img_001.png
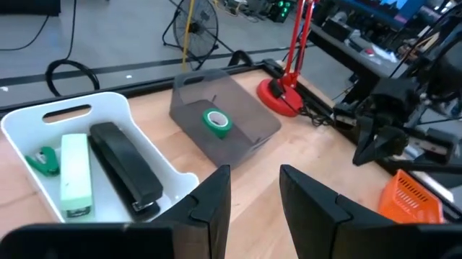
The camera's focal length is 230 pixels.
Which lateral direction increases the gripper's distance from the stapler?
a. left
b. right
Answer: b. right
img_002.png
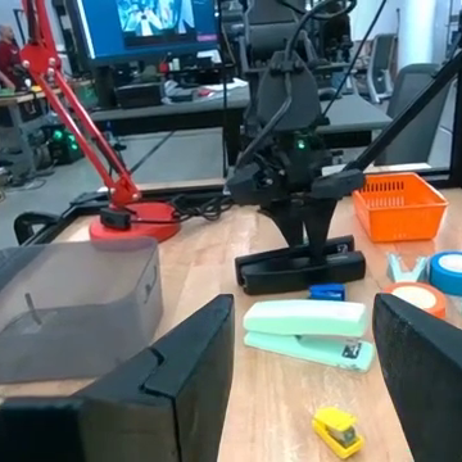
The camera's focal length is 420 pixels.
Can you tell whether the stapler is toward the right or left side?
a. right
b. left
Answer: a. right
